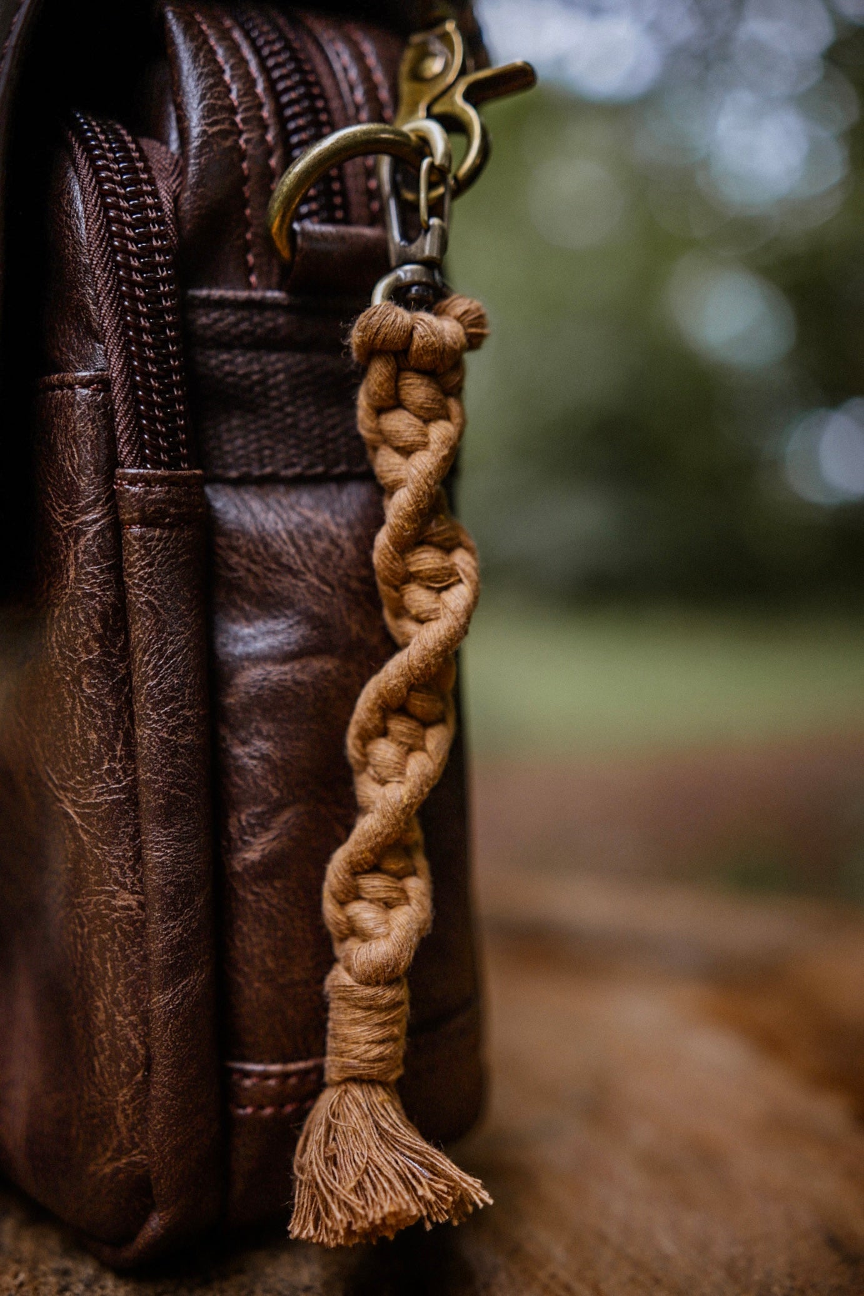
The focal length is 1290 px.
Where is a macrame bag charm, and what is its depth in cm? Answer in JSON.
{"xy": [415, 683], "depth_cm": 19.3}
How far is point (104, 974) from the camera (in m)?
0.197
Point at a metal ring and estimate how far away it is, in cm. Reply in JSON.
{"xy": [329, 160], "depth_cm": 19.3}
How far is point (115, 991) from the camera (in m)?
0.196
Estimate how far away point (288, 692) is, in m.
0.203
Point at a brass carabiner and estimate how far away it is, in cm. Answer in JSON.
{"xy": [454, 96], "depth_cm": 21.2}
